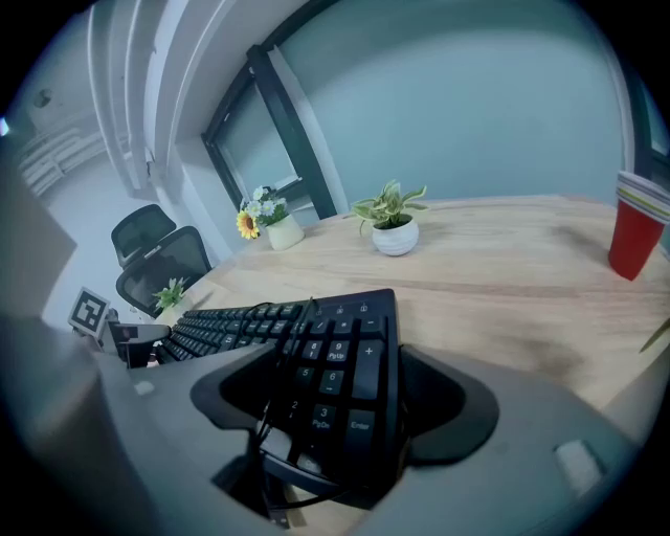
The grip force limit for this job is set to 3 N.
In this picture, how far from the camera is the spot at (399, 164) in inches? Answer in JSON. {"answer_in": 23.7}
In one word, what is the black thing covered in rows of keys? Keyboard
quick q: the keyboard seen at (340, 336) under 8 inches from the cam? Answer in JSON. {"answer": true}
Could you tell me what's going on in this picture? A gripper is holding a black keyboard over a light wooden table with potted plants and red cups on it, near a window and some office chairs.
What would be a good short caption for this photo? Gripper holding a black keyboard
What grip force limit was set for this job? 3 N
